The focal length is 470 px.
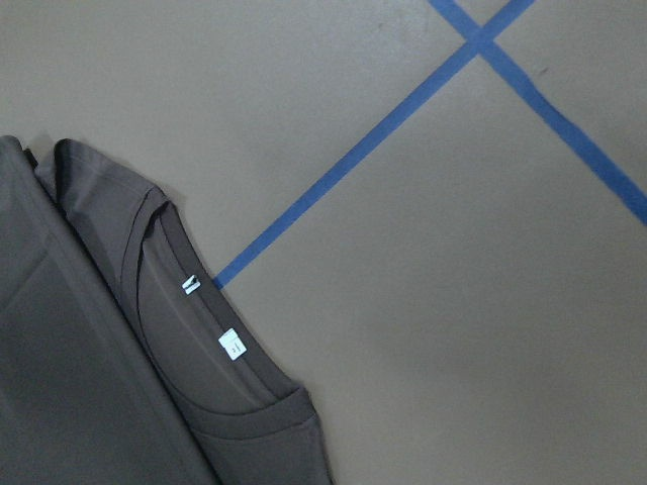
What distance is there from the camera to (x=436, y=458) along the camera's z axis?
26.8cm

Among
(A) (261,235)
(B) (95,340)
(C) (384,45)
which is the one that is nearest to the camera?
(C) (384,45)

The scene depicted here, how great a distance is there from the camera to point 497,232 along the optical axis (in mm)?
258

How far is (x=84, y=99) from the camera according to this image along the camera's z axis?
39.3cm

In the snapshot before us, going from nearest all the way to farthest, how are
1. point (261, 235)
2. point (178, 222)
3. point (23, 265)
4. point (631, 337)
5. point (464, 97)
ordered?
point (631, 337), point (464, 97), point (261, 235), point (178, 222), point (23, 265)

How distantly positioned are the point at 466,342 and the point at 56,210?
35.1cm

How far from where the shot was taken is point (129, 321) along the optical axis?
0.365 m

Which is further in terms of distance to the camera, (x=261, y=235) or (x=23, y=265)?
(x=23, y=265)

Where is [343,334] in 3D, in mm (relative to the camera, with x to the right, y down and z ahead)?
(12, 59, 293)

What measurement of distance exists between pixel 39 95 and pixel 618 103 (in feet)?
1.460

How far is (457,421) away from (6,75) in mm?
485

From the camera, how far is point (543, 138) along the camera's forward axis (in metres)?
0.249

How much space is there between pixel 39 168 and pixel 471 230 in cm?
37.0

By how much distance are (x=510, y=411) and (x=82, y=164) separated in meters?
0.366

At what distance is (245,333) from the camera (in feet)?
1.049

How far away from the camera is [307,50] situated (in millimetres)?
308

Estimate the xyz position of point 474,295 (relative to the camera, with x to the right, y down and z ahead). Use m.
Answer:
(0.084, 0.031, 0.262)

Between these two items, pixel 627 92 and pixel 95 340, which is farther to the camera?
pixel 95 340

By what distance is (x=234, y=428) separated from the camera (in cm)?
32.2

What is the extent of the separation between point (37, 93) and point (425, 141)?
0.354 meters

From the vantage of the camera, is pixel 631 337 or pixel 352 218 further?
pixel 352 218

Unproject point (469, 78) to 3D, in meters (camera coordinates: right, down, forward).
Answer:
(0.082, -0.092, 0.265)

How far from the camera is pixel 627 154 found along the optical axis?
23.3 cm
